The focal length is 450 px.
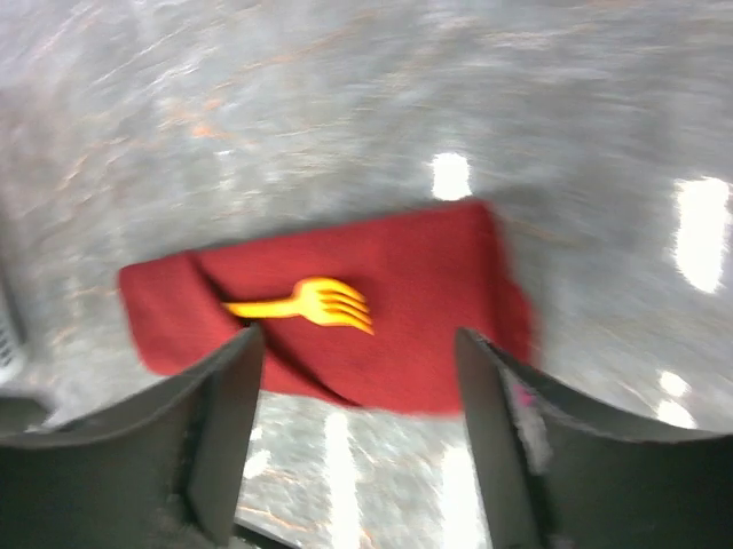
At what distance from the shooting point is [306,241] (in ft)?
0.695

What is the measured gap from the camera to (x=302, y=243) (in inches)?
8.40

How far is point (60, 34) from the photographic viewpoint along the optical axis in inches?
11.83

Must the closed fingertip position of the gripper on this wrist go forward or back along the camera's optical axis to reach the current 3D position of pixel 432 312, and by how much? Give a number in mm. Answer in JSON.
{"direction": "forward", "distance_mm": 27}

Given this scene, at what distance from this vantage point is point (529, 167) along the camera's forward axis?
179 millimetres

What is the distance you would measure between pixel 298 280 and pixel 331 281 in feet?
0.079

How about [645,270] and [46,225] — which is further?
[46,225]

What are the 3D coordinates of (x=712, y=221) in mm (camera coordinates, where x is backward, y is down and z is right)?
(-155, -19, 122)

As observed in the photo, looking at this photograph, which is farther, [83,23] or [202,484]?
[83,23]

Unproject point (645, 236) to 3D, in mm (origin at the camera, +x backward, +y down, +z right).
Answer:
(-166, -15, 105)

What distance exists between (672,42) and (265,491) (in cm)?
34.9

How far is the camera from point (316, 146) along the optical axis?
0.739 feet

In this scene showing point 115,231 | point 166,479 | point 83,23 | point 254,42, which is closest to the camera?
point 166,479

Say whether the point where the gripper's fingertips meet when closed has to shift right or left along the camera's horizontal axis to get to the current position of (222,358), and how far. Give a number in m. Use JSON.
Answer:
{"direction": "left", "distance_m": 0.034}

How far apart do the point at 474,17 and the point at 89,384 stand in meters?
0.446

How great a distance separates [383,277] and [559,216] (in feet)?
0.246

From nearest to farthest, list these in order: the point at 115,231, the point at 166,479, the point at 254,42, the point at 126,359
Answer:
the point at 166,479
the point at 254,42
the point at 115,231
the point at 126,359

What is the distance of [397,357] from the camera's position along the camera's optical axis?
7.62 inches

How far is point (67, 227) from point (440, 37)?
335mm

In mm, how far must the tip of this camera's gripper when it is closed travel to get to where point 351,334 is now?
59

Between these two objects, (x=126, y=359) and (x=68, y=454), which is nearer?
(x=68, y=454)

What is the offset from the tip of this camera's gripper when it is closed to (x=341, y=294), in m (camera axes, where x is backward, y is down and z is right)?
(-0.050, -0.012, -0.008)

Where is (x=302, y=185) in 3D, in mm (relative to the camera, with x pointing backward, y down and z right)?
(-236, -47, -32)

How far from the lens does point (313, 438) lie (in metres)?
0.288

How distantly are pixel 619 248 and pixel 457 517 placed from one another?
17.1 cm

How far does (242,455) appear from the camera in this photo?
120 mm

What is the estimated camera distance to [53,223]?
37.4 cm
